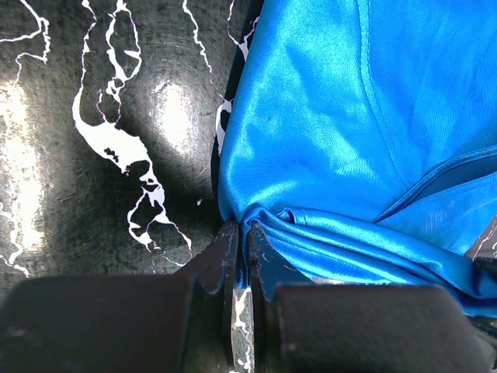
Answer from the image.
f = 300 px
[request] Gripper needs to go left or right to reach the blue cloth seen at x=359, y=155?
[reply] Right.
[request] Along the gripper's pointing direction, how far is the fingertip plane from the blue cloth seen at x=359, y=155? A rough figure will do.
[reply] Approximately 0.04 meters.
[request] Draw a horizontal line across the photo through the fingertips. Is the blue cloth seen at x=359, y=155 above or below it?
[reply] Above.
